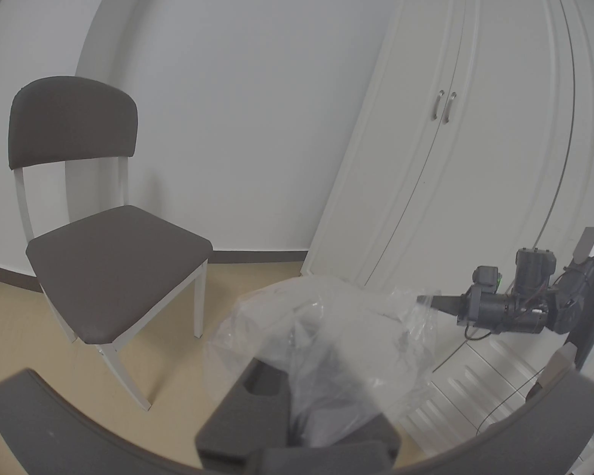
I'd like the distance from the camera to the spot at x=349, y=139. Round it. approx. 105 centimetres
Is the spot at x=137, y=171 or the spot at x=254, y=200 the nearer one? the spot at x=137, y=171
Where along the depth axis is the spot at x=152, y=114, counting from the camera? Round it. approx. 58 centimetres
Is the spot at x=228, y=256 less than 70 centimetres from the camera? Return a boolean. false
The spot at x=227, y=47 to the spot at x=137, y=171, how far? Round it. approx. 65 centimetres
If I'm looking through this camera, how far away is the spot at x=227, y=47? Round it. approx. 55 centimetres
